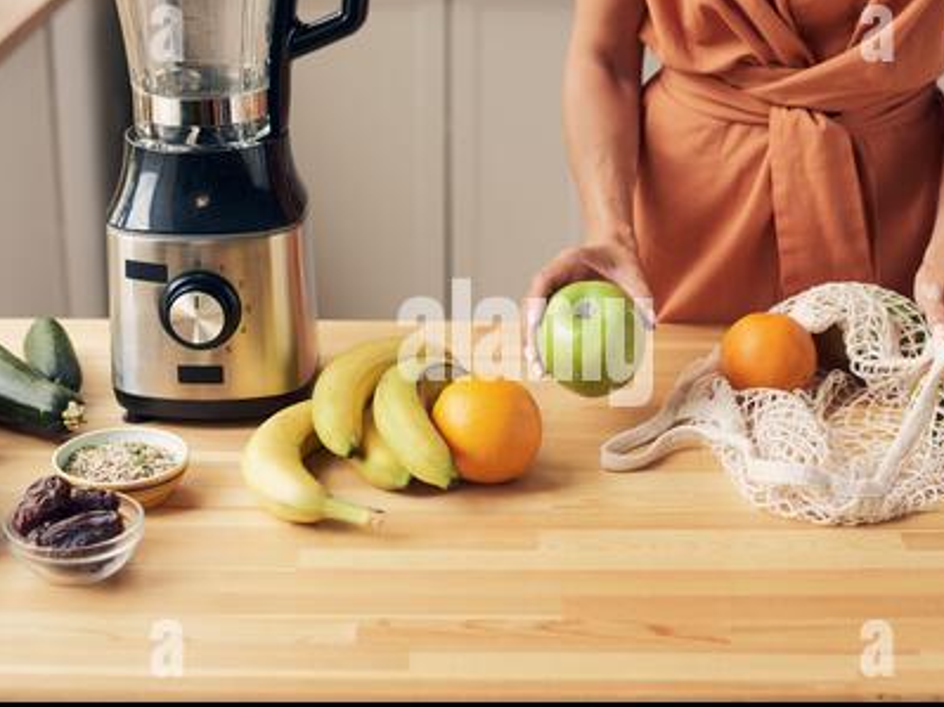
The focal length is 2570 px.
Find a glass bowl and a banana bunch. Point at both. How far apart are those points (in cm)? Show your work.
Glass bowl: pixel (81, 556), depth: about 167.8 cm
Banana bunch: pixel (353, 431), depth: about 183.5 cm
Difference in the image plane: about 18.5 cm
Depth difference = 183.5 - 167.8 = 15.7 cm
Total distance = sqrt(difference in the image plane^2 + depth difference^2) = sqrt(18.5^2 + 15.7^2) = 24.3 cm
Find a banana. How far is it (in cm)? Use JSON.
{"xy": [292, 474], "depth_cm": 177.7}
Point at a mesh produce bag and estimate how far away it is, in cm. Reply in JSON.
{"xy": [857, 417], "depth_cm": 193.1}
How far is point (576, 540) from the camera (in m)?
1.759
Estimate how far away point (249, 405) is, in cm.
192.0
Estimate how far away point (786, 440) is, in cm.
182.4
